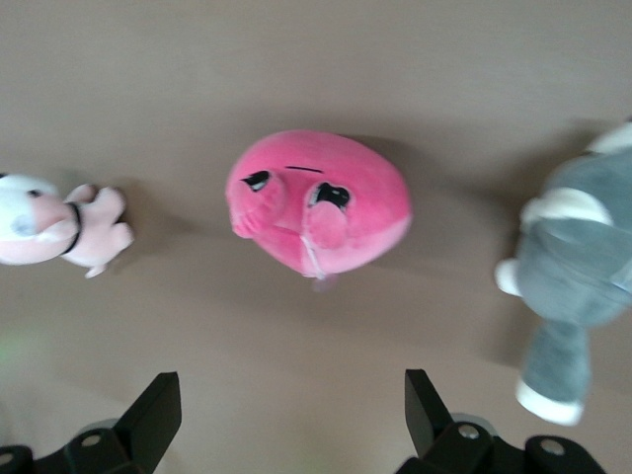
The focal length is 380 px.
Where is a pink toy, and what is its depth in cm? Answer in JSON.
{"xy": [317, 197], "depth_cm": 28.2}
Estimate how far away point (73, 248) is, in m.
0.521
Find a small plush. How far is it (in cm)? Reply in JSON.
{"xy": [569, 272], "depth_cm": 31.5}
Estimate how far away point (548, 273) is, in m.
0.340
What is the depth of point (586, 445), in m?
0.467
